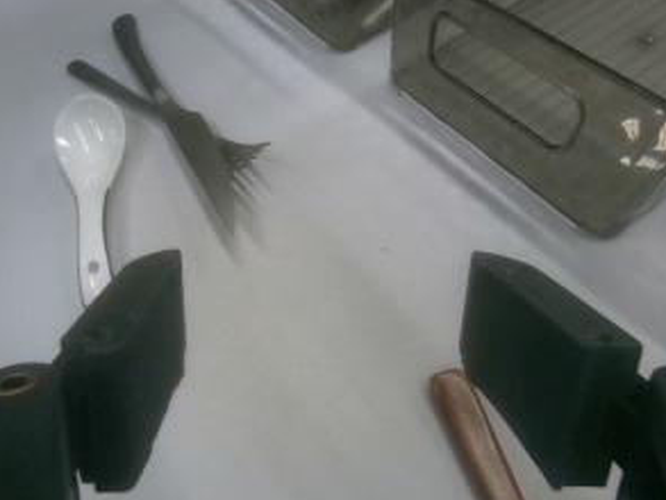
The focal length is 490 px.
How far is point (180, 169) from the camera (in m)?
0.28
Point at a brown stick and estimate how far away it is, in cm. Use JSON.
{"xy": [464, 417], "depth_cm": 18.4}
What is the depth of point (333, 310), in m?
0.22
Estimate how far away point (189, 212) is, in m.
0.26
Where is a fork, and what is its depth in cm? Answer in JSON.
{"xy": [242, 153], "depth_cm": 27.5}
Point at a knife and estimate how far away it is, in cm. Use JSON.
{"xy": [194, 137], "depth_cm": 27.8}
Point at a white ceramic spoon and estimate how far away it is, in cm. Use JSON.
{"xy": [89, 126], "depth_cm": 28.6}
